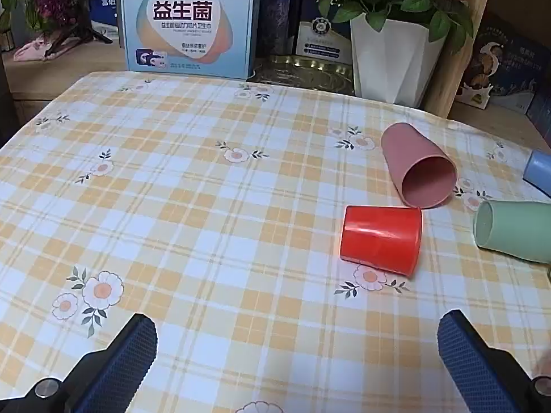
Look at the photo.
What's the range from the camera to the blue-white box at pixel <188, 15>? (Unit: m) 0.559
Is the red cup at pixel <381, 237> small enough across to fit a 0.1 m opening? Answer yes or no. Yes.
